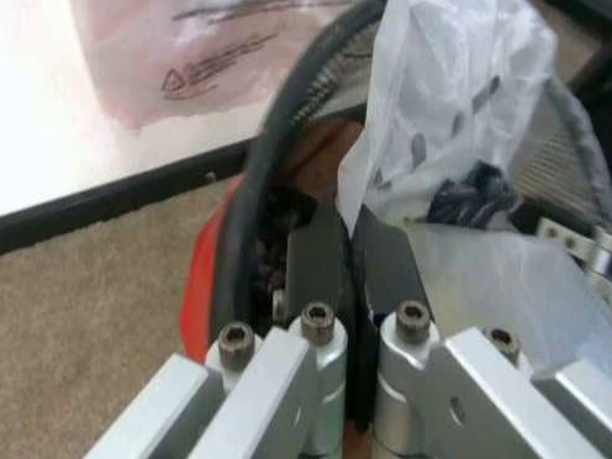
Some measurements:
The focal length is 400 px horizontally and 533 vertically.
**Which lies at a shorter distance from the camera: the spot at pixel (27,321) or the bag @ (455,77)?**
Between the spot at pixel (27,321) and the bag @ (455,77), the lens is nearest to the bag @ (455,77).

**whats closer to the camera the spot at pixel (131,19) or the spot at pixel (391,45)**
Comparing the spot at pixel (131,19) and the spot at pixel (391,45), the smaller distance from the camera belongs to the spot at pixel (391,45).

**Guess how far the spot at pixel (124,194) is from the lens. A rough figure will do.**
Looking through the camera, the spot at pixel (124,194) is about 20in away.

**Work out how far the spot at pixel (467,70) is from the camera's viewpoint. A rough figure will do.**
The camera depth at the spot at pixel (467,70) is 6in.

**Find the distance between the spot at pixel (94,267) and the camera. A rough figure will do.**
Measured from the camera, the spot at pixel (94,267) is 19in away.

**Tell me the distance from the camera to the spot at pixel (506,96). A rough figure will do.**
The spot at pixel (506,96) sits 7in from the camera.

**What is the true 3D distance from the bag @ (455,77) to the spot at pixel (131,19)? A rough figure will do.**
distance from the bag @ (455,77) to the spot at pixel (131,19) is roughly 9in

